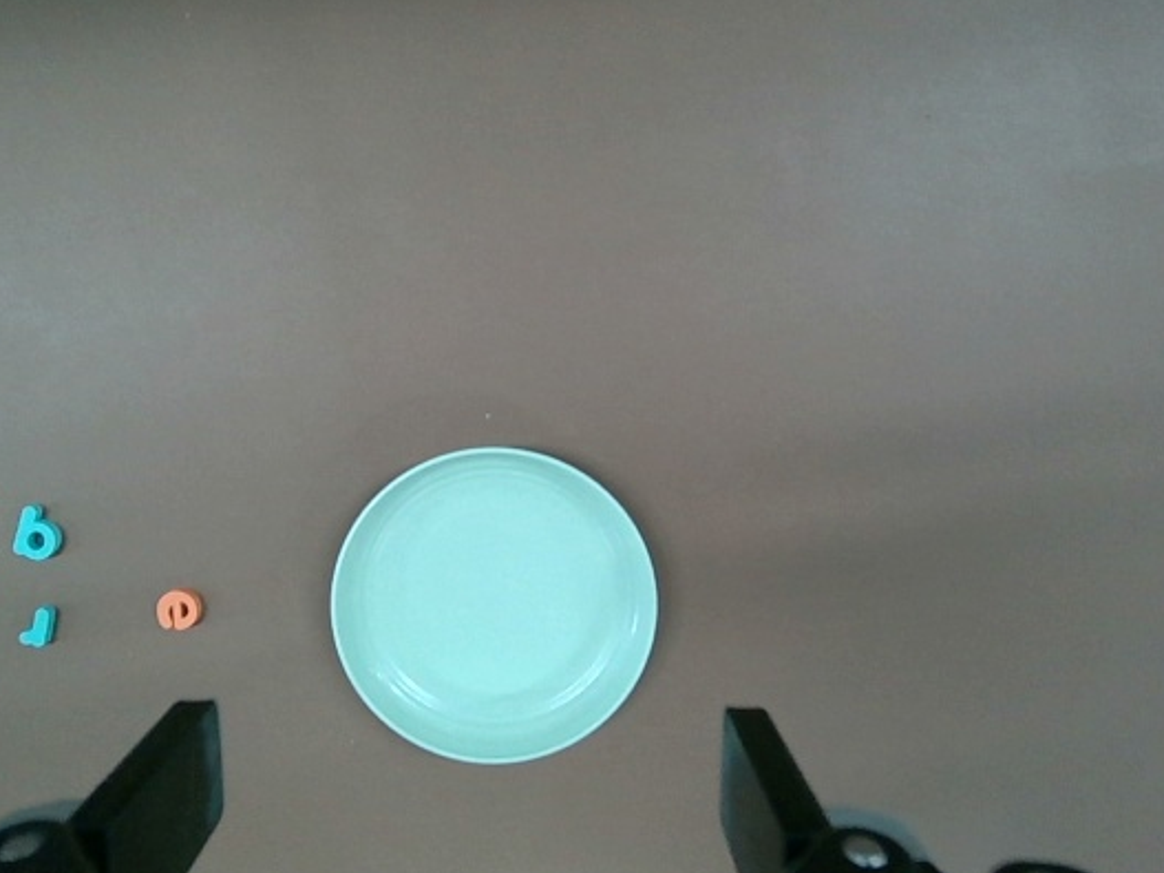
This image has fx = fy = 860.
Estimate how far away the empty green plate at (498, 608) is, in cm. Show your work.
True size ~ 20.0 cm
Opposite edges: (330, 605), (659, 605)
Apparent size = 659 - 330 = 329 px
Distance from the camera = focal length * true size / apparent size = 860 * 20.0 / 329 = 52.3 cm
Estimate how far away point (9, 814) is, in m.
0.55
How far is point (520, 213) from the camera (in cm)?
51.9
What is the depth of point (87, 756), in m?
0.55
